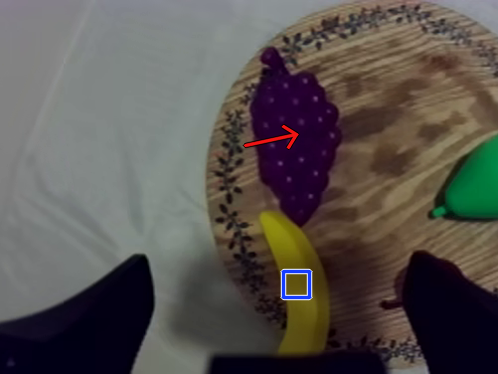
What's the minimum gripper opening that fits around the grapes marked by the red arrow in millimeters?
66mm.
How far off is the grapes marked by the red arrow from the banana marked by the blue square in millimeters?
112mm.
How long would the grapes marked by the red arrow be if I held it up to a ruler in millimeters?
119mm.
